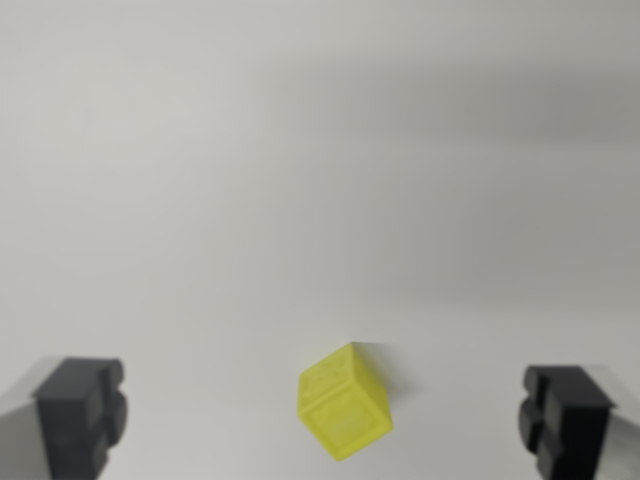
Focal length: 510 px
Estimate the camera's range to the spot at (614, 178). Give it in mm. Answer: 386
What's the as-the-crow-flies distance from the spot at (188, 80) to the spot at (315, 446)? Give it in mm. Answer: 325
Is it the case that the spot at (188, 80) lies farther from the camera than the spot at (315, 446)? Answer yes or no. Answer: No.
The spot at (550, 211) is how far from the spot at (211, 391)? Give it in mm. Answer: 315
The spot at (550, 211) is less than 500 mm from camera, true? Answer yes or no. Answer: Yes.
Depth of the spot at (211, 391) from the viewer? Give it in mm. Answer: 438
